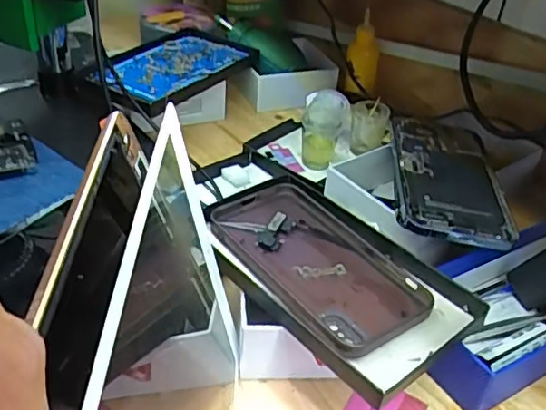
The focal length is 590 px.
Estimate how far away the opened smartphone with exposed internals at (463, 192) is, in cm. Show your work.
Edge pixels: (454, 126), (454, 242)
Physical size ≈ 8.9 cm
Size in pixels = 242 - 126 = 116 px
Depth = focal length · physical size / size in pixels = 590 · 8.9 / 116 = 45.3 cm
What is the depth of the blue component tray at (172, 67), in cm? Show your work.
Edge pixels: (114, 101), (232, 41)
Physical size ≈ 13.5 cm
Size in pixels = √((232 - 114)² + (101 - 41)²) = 132 px
Depth = focal length · physical size / size in pixels = 590 · 13.5 / 132 = 60.3 cm
